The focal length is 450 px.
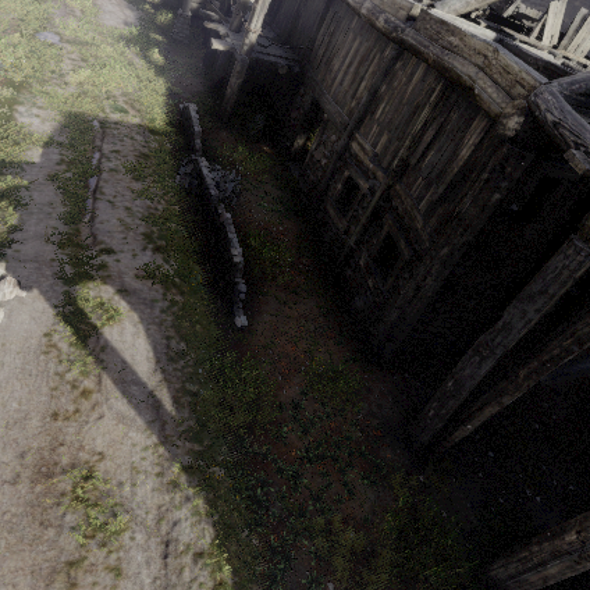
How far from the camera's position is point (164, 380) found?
7.67 metres

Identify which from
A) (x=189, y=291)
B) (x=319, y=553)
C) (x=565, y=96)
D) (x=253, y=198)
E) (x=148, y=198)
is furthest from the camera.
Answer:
(x=253, y=198)

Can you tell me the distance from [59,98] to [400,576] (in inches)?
566

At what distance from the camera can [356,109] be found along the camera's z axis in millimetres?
11900

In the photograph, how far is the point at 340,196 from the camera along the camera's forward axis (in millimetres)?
12147

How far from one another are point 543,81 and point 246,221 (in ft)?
23.8

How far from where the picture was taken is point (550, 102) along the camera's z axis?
7.05 metres

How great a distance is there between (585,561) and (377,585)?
2.79 metres

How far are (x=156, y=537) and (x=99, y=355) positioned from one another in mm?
3144

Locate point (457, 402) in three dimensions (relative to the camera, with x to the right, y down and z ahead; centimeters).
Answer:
(279, 189, 813)

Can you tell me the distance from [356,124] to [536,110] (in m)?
5.20

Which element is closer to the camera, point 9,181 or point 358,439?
point 358,439

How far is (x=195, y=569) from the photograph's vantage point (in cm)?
593

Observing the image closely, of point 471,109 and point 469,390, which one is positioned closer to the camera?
point 469,390

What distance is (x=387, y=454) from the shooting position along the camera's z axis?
8683mm

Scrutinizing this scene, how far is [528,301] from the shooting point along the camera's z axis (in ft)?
23.1

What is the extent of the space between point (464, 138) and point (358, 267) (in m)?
3.69

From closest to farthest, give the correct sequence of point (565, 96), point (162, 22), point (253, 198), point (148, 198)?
1. point (565, 96)
2. point (148, 198)
3. point (253, 198)
4. point (162, 22)

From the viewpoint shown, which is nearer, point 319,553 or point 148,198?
point 319,553

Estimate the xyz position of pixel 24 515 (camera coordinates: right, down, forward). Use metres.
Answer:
(-3.57, 2.90, 5.56)

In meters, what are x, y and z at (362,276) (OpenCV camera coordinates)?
(1.56, -0.45, 10.87)

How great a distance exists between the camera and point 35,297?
781 centimetres

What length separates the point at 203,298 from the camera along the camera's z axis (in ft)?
31.3
